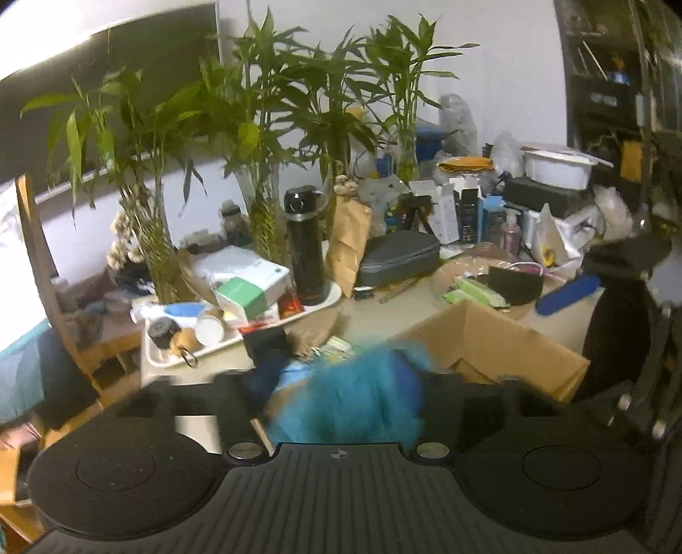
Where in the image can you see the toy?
(354, 396)

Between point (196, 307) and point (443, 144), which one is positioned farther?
point (443, 144)

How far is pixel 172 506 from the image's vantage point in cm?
4.0

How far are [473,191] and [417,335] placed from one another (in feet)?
1.942

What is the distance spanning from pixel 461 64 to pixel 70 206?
1.841m

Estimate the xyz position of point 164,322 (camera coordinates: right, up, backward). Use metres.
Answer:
(-0.348, -0.077, -0.568)

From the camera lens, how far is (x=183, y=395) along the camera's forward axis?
0.083 m

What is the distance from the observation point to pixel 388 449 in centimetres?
6.2

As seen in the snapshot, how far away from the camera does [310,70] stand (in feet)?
1.982

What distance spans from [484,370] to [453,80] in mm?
1533

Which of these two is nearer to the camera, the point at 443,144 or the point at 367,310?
the point at 367,310

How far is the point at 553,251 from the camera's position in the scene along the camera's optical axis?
667 mm

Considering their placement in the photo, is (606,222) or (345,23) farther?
(345,23)

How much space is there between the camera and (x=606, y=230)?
0.754 meters

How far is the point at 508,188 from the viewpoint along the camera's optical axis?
765 millimetres

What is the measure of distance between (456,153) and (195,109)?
123.1 centimetres

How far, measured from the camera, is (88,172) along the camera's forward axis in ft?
2.584

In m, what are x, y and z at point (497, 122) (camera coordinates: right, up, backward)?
(0.770, 0.781, -1.244)
